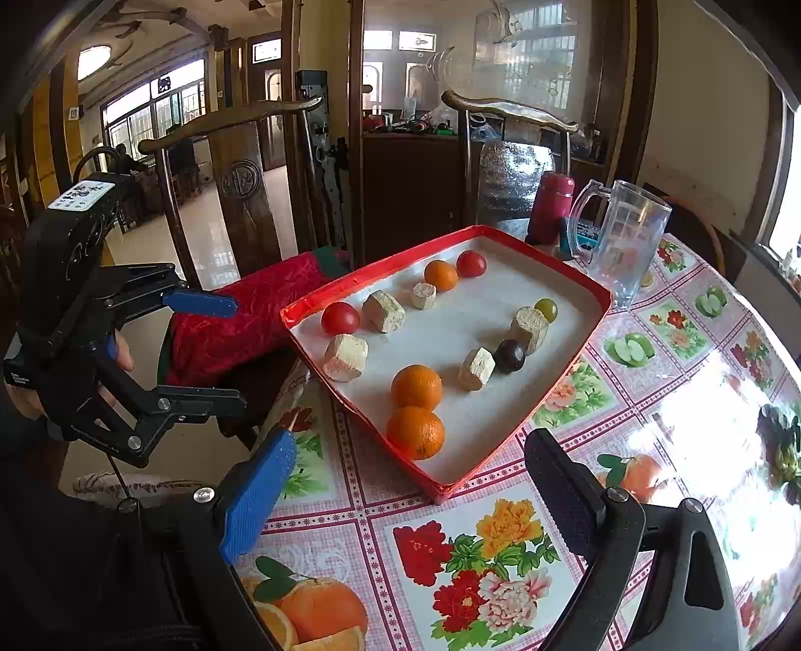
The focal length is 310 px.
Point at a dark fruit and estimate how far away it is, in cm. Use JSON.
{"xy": [509, 356], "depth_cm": 23.7}
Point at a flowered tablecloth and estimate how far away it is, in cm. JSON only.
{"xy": [500, 575], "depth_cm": 13.8}
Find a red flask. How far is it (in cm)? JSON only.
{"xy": [550, 208], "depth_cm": 46.3}
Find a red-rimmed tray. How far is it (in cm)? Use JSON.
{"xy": [360, 272], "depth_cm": 29.8}
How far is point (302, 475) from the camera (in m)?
0.18
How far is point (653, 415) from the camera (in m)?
0.22
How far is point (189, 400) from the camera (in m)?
0.13
